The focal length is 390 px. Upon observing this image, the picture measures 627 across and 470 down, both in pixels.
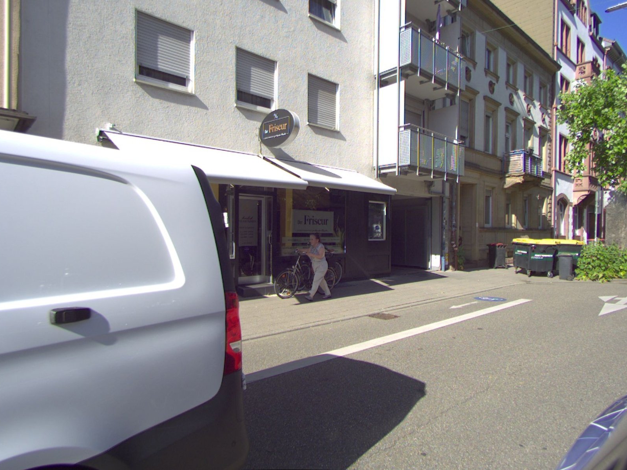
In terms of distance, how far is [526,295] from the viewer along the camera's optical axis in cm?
1027

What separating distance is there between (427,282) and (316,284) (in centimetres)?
466

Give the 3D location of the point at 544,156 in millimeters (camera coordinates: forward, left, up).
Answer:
(23172, -13369, 4376)

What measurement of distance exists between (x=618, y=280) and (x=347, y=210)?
1011 cm

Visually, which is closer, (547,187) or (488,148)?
(488,148)

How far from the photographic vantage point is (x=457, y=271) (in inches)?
572

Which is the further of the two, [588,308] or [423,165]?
[423,165]

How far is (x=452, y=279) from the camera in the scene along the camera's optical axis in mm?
12721

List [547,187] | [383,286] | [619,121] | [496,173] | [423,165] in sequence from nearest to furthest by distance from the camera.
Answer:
[383,286]
[423,165]
[619,121]
[496,173]
[547,187]

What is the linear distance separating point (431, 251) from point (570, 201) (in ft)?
53.7

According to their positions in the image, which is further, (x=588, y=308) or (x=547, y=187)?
(x=547, y=187)

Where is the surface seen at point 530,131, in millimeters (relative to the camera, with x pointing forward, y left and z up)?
(21621, -11755, 5396)

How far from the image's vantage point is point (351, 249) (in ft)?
38.0

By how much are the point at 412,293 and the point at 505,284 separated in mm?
4299

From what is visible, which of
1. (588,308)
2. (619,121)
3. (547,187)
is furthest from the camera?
(547,187)

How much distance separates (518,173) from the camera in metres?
18.2

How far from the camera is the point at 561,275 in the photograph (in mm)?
14893

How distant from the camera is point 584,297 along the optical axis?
9.83 meters

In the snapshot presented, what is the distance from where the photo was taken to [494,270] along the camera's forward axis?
15.4 m

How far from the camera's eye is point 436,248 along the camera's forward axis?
1530 centimetres

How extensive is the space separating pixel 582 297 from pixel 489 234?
802cm

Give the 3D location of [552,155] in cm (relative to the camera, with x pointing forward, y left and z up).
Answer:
(2343, -1394, 448)

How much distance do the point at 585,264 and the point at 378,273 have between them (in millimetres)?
7970
